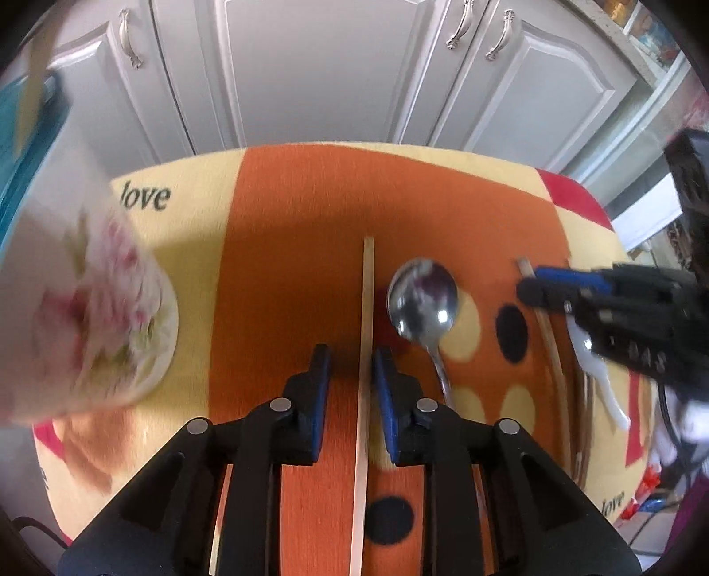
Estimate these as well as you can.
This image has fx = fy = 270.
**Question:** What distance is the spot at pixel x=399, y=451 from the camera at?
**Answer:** Looks like 2.6 inches.

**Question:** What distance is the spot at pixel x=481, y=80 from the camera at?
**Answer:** Looks like 12.5 inches.

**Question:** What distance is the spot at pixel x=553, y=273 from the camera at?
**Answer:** Looks like 5.6 inches.

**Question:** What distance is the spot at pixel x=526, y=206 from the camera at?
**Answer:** Looks like 7.2 inches.

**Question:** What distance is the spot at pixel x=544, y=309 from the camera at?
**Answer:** Looks like 5.4 inches.

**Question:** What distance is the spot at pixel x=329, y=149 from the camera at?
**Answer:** Looks like 6.8 inches.

